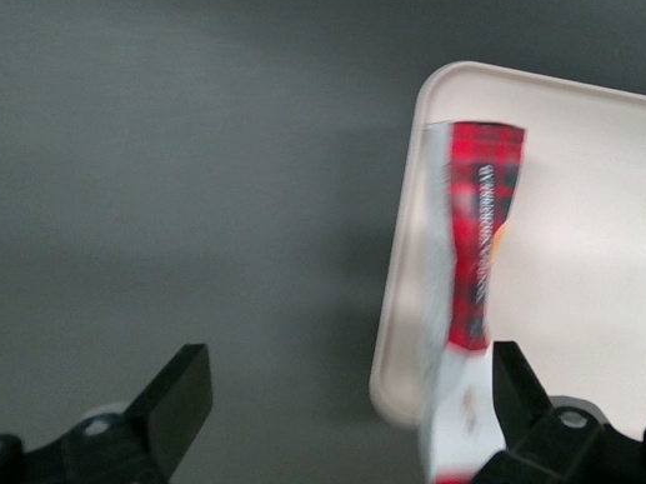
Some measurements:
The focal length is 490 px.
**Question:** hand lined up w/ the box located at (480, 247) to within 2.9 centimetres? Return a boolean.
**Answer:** false

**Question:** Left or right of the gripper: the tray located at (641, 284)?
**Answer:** right

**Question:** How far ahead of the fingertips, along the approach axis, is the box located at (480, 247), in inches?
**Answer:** 3.2 inches

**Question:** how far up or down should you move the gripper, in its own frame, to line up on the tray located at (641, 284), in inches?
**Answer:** 2.2 inches down

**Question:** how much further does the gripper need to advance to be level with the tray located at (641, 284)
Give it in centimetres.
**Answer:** 20.4 centimetres

